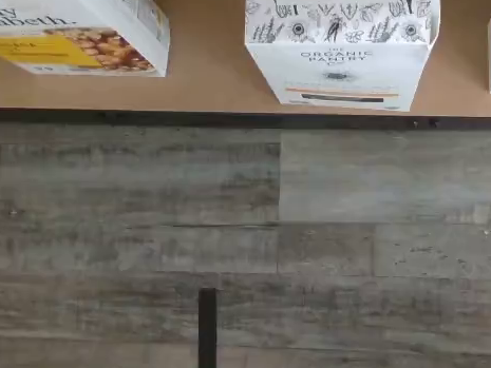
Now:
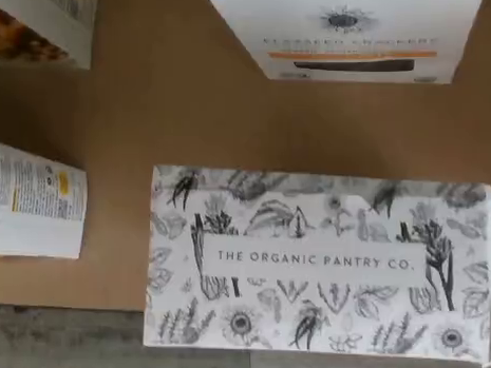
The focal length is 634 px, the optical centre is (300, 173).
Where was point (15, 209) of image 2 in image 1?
[139, 18]
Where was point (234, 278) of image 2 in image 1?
[295, 6]
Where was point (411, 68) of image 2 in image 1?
out of view
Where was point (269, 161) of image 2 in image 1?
hidden
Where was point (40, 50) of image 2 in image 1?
out of view
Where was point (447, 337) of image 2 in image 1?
[408, 30]
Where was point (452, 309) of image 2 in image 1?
[411, 13]
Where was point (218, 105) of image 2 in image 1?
out of view
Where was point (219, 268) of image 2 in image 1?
[286, 1]
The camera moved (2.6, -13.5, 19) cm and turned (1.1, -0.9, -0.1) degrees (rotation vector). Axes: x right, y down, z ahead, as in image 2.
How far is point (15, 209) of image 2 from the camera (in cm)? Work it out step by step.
In image 1: (139, 18)
Lens distortion: small
With the camera's turn undone = (139, 18) rotated by (-1.1, 0.9, 0.1) degrees = (151, 31)
Parallax in y = 31 - 209 = -178 px
Pixels from centre = 31 - 173 = -142 px
Depth = (focal length · move down - pixels from centre · move ahead) / parallax = (634 · (-13.5) - (-142) · 19) / (-178) = (-8559 - (-2698)) / (-178) = -5861 / (-178) = 32.9 cm
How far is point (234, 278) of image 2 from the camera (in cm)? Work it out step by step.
In image 1: (295, 6)
Lens distortion: small
With the camera's turn undone = (295, 6) rotated by (-1.1, 0.9, 0.1) degrees = (305, 19)
Parallax in y = 19 - 278 = -259 px
Pixels from centre = 19 - 173 = -154 px
Depth = (focal length · move down - pixels from centre · move ahead) / parallax = (634 · (-13.5) - (-154) · 19) / (-259) = (-8559 - (-2926)) / (-259) = -5633 / (-259) = 21.7 cm
